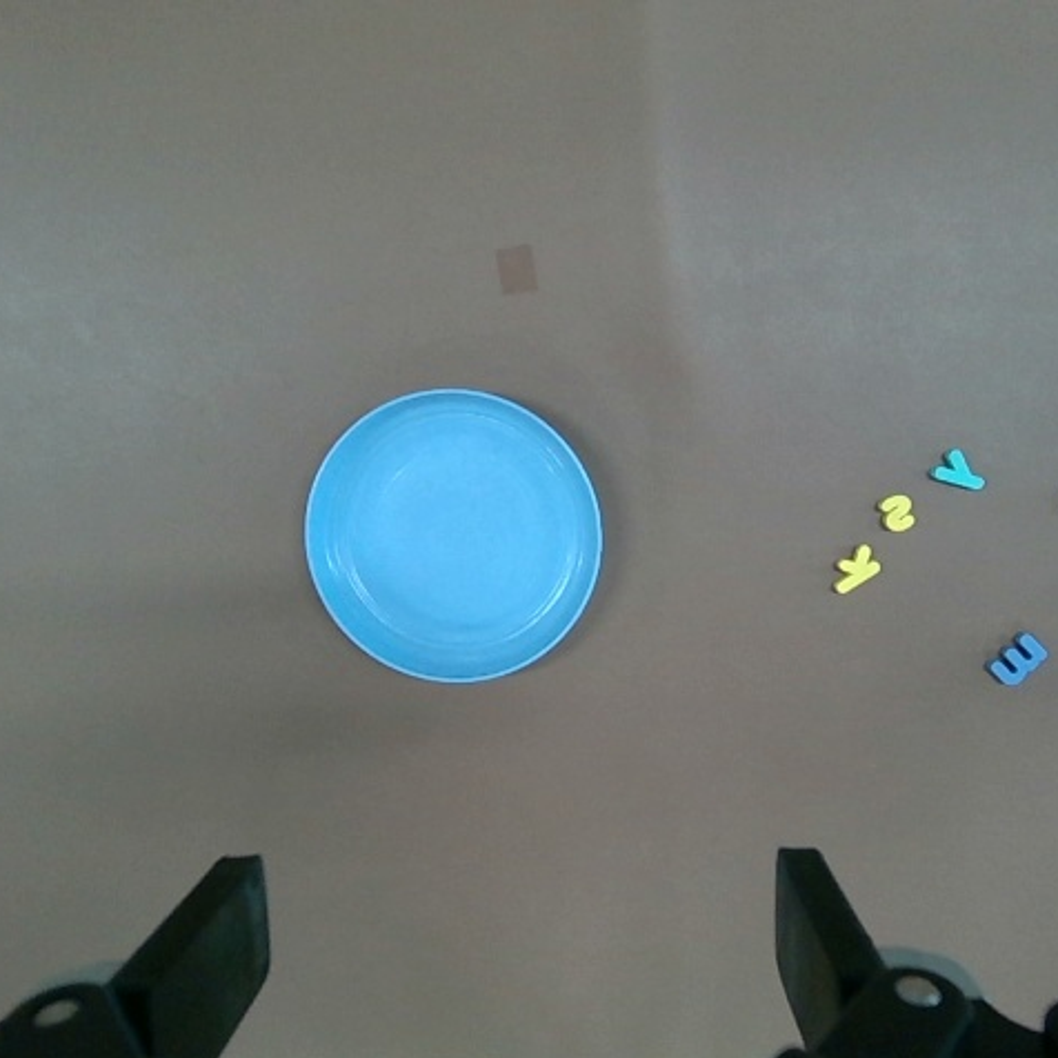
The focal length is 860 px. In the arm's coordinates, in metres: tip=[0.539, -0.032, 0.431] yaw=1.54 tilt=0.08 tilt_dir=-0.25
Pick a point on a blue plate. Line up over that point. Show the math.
Blue plate: at (452, 510)
Going straight down, the gripper lands at: (575, 533)
Gap right in the picture ≈ -0.085 m
Gap up in the picture ≈ 0.016 m
Picture right, in the arm's axes = (cos(yaw), sin(yaw)) = (cos(1.54), sin(1.54)) = (0.031, 1.000)
Picture up, in the arm's axes = (-sin(yaw), cos(yaw)) = (-1.000, 0.031)
Move = gap right × picture right + gap up × picture up = -0.085 × (0.031, 1.000) + 0.016 × (-1.000, 0.031) = (-0.019, -0.085) m
Target = tip + move = (0.539, -0.032) + (-0.019, -0.085) = (0.520, -0.117) m
Length of the move = √((-0.019)² + (-0.085)²) = 0.087 m
Lined up to begin with (within 0.02 m)? 0.087 ≥ 0.02, so no
